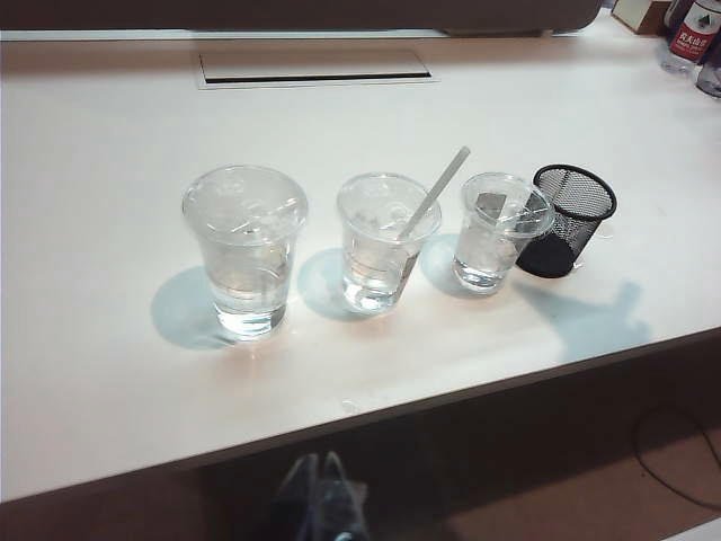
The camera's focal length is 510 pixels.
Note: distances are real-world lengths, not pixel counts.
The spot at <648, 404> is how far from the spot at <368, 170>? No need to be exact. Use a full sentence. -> The 3D distance between the spot at <368, 170> and the spot at <648, 404> comes to 106 centimetres.
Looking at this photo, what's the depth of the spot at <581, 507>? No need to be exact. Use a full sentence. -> The spot at <581, 507> lies at roughly 111 centimetres from the camera.
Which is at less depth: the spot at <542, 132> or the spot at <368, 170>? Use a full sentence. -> In the depth comparison of the spot at <542, 132> and the spot at <368, 170>, the closer one is the spot at <368, 170>.
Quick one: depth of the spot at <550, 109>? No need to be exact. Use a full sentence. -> Measured from the camera, the spot at <550, 109> is 87 centimetres away.
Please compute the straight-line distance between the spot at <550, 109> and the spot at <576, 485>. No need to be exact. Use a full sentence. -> Measured point to point, the spot at <550, 109> and the spot at <576, 485> are 81 centimetres apart.
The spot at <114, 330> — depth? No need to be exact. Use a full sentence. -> The estimated depth of the spot at <114, 330> from the camera is 48 centimetres.
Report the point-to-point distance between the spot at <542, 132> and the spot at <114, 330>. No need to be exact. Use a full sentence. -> The spot at <542, 132> and the spot at <114, 330> are 68 centimetres apart.
